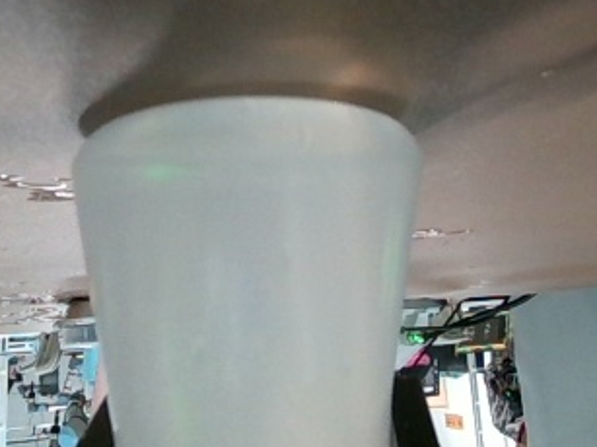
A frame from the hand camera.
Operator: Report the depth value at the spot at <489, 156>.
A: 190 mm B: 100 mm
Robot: A
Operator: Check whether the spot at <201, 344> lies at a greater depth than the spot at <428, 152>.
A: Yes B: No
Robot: B
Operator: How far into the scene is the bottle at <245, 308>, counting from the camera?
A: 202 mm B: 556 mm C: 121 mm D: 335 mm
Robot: C
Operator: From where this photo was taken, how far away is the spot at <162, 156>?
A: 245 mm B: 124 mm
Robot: B
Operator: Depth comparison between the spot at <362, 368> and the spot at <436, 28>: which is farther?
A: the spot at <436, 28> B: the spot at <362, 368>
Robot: B
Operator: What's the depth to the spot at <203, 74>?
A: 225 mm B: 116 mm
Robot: B
